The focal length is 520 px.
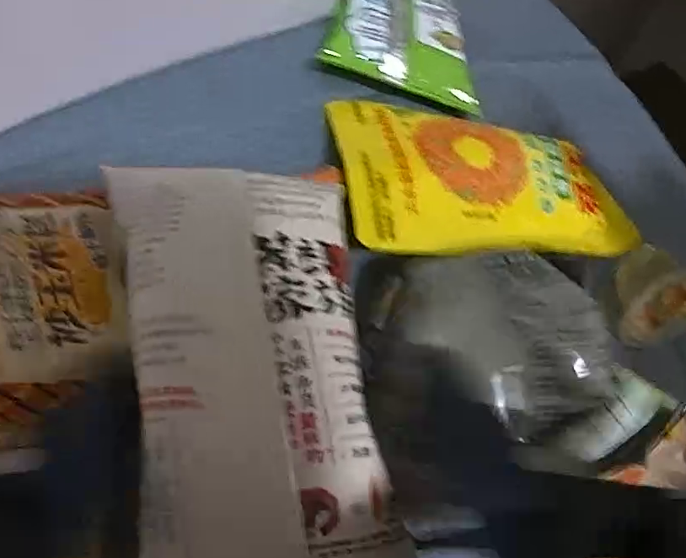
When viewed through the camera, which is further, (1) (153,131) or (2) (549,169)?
(2) (549,169)

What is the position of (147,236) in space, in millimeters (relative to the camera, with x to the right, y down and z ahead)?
(-47, -10, 117)

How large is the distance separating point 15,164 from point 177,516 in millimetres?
140

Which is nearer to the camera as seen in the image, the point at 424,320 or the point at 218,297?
the point at 218,297

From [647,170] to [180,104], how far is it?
0.900 ft

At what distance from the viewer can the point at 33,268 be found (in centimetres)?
12.4

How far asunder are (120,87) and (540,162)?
174mm

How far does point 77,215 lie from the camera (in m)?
0.139

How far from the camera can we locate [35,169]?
157 mm

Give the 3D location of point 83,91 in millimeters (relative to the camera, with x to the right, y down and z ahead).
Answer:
(-99, -71, 171)

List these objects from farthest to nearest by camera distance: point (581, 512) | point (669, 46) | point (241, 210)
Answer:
point (669, 46) > point (241, 210) > point (581, 512)

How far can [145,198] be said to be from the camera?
0.414 feet

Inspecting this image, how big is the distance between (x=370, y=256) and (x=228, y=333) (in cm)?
8.2

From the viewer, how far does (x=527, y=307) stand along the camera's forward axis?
13.0 cm

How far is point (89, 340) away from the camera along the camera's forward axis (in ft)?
0.386

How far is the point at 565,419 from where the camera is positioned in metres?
0.123

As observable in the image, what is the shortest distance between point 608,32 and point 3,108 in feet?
3.914

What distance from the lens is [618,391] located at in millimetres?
128

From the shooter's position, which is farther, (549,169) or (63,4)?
(549,169)

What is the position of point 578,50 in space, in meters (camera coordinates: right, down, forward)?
(0.175, -0.157, 0.321)

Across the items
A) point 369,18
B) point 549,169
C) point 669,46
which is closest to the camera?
point 549,169

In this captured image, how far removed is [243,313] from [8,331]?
0.203 ft

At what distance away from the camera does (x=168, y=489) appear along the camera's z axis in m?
0.086
